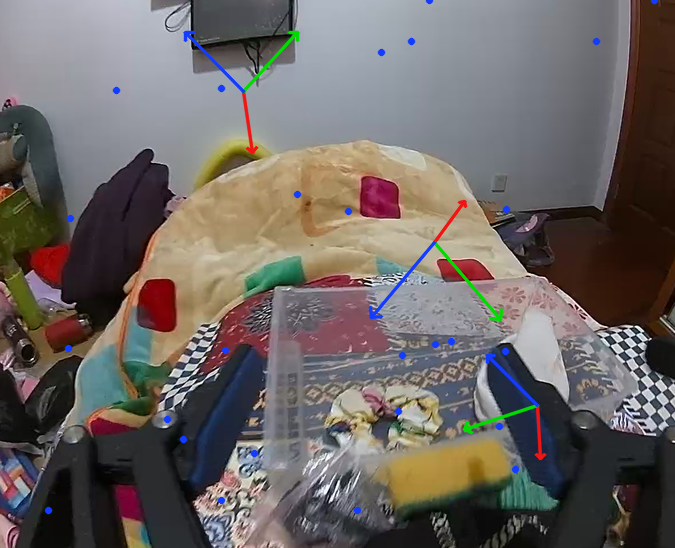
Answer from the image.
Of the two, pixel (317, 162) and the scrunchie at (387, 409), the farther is pixel (317, 162).
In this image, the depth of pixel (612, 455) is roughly 5.4 centimeters.
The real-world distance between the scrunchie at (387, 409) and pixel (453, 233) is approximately 48.7 centimeters.
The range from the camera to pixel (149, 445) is 6.8 centimeters.
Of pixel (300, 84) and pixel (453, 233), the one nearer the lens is pixel (453, 233).
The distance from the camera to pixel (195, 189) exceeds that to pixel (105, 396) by 98.5 centimeters.
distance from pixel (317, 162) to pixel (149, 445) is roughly 67.2 centimeters
